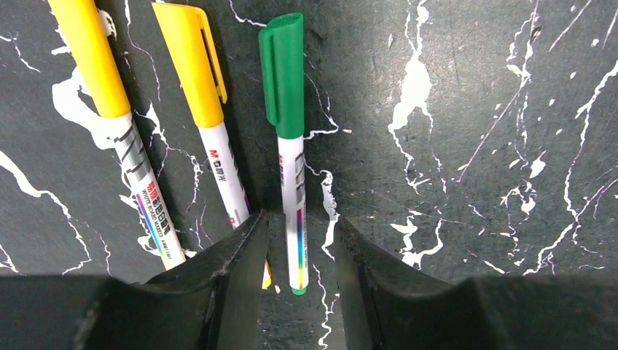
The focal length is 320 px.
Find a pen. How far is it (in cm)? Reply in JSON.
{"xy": [101, 69], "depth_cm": 10.6}
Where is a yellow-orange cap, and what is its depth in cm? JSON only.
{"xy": [183, 21], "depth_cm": 9.5}
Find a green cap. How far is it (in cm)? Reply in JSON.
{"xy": [282, 33], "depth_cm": 9.2}
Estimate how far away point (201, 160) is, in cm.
13.7
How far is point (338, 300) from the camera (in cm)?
19.6
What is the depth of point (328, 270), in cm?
17.8
